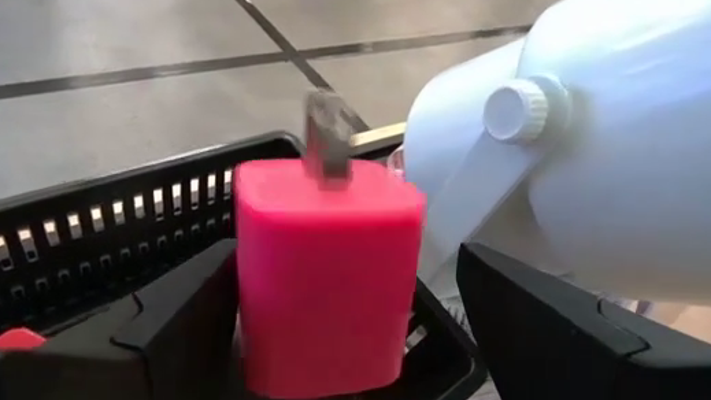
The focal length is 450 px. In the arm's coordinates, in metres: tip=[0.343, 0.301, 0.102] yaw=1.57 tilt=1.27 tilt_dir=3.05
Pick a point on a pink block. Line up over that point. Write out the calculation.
Pink block: pixel (328, 285)
Going straight down, the gripper lands at: (350, 268)
Error right in the picture ≈ -0.011 m
Error up in the picture ≈ -0.019 m
Picture right, in the arm's axes = (cos(yaw), sin(yaw)) = (cos(1.57), sin(1.57)) = (0.001, 1.000)
Picture up, in the arm's axes = (-sin(yaw), cos(yaw)) = (-1.000, 0.001)
Move = error right × picture right + error up × picture up = -0.011 × (0.001, 1.000) + (-0.019) × (-1.000, 0.001) = (0.019, -0.011) m
Goal = tip + move = (0.343, 0.301) + (0.019, -0.011) = (0.362, 0.290) m
Distance to move = √(0.019² + (-0.011)²) = 0.022 m
Lined up already (within 0.02 m)? 0.022 ≥ 0.02, so no
